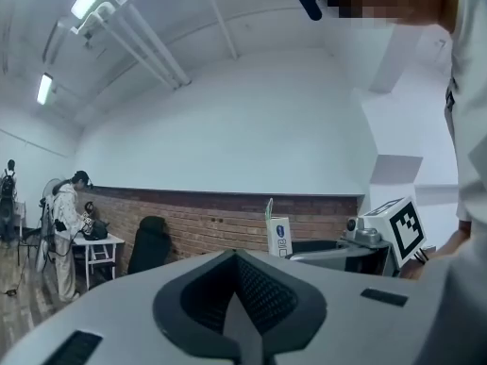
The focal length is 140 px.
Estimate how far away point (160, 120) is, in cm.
162.6
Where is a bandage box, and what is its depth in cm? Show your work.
Location: (277, 226)
Edges: (266, 229), (289, 227)
Span in the image = √((289 - 266)² + (229 - 227)²) = 23 px
True span ≈ 2.7 cm
Distance from the camera = focal length · true span / span in the image = 140 · 2.7 / 23 = 16.4 cm
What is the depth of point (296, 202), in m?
1.021
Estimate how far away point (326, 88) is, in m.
1.006
